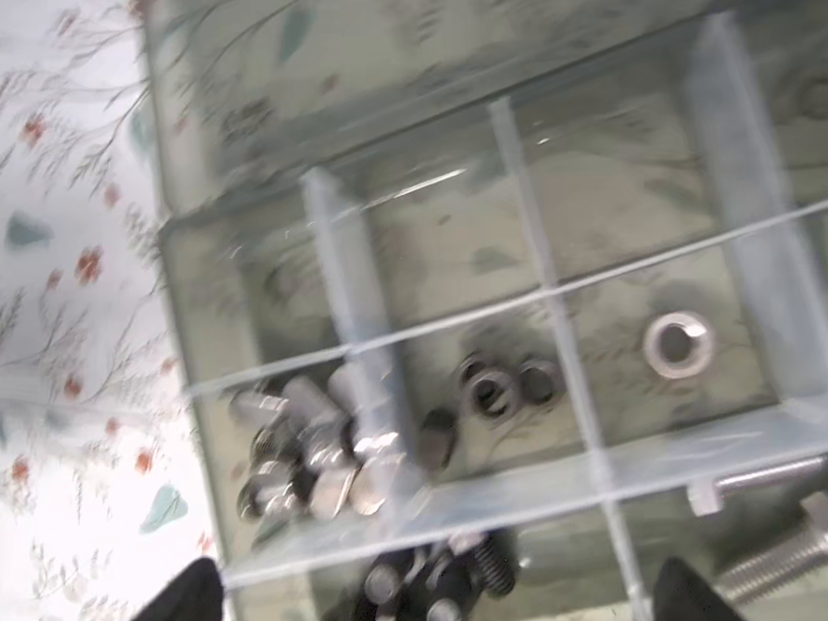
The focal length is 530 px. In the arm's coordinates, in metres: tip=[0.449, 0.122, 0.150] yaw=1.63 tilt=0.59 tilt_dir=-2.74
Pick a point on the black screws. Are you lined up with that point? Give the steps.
Black screws: pixel (406, 614)
Where the gripper would land: (506, 436)
Offset right in the image ≈ -0.039 m
Offset up in the image ≈ -0.064 m
Image right, in the arm's axes = (cos(yaw), sin(yaw)) = (cos(1.63), sin(1.63)) = (-0.059, 0.998)
Image up, in the arm's axes = (-sin(yaw), cos(yaw)) = (-0.998, -0.059)
Move = offset right × image right + offset up × image up = -0.039 × (-0.059, 0.998) + (-0.064) × (-0.998, -0.059) = (0.066, -0.035) m
Target = tip + move = (0.449, 0.122) + (0.066, -0.035) = (0.515, 0.087) m
Length of the move = √(0.066² + (-0.035)²) = 0.075 m
Lined up (within 0.02 m)? 0.075 ≥ 0.02, so no
